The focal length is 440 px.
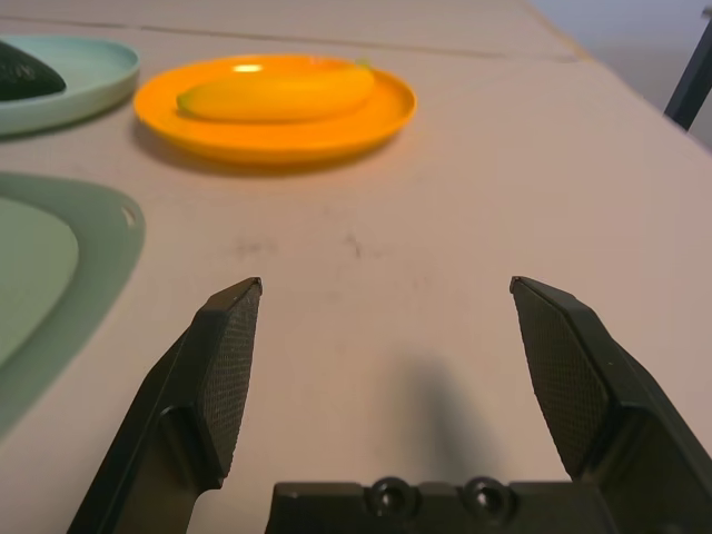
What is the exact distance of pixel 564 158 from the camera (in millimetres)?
288

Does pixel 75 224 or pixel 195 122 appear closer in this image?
pixel 75 224

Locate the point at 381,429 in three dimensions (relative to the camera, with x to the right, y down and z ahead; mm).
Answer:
(10, 51, 137)

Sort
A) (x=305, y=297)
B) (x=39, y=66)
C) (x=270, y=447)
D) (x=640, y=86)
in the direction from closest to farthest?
(x=270, y=447) → (x=305, y=297) → (x=39, y=66) → (x=640, y=86)

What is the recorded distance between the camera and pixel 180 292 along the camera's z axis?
18.1 centimetres

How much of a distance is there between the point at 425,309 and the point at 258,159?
0.134 metres

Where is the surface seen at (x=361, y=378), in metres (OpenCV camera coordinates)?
(0.004, 0.039, 0.152)

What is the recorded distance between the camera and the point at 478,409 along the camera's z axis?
0.471 ft

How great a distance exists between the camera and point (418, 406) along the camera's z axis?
144 mm

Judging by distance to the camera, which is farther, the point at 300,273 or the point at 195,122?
the point at 195,122

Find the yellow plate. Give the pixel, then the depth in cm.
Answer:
(277, 136), 29.5 cm

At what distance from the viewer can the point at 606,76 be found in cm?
43.5

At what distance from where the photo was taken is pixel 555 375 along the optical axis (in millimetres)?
100

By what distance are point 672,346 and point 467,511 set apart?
153mm

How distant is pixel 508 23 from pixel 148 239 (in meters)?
0.616

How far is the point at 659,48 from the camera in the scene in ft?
2.715

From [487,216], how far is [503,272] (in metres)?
0.045

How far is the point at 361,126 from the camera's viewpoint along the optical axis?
308mm
